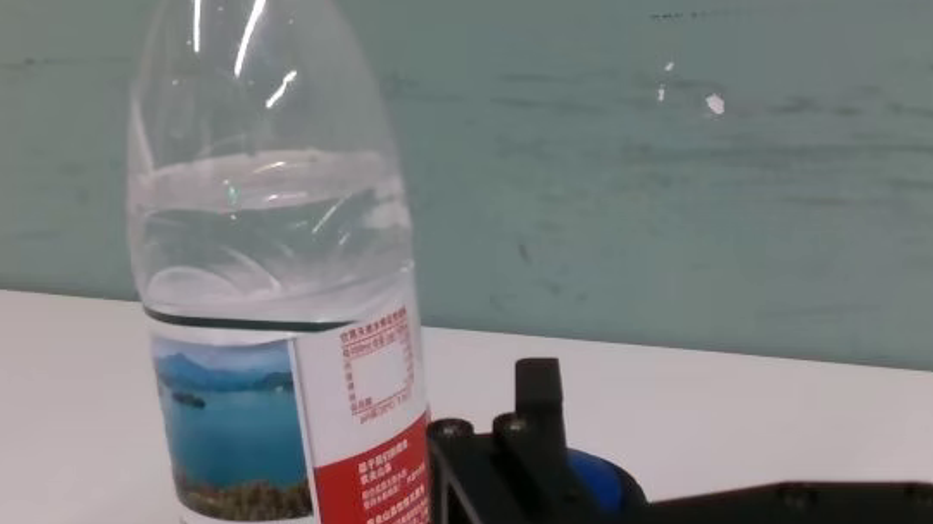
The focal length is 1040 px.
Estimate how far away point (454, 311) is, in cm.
57.9
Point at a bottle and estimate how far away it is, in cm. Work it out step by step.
Position in the image: (273, 259)
Endpoints: (132, 250), (408, 218)
Span in pixels = sqrt((408 - 132)^2 + (250 - 218)^2) = 278 px
Actual span: about 6.1 cm
Depth = focal length * actual span / span in pixels = 1040 * 6.1 / 278 = 22.8 cm
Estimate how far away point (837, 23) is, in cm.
45.3
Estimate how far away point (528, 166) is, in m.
0.54
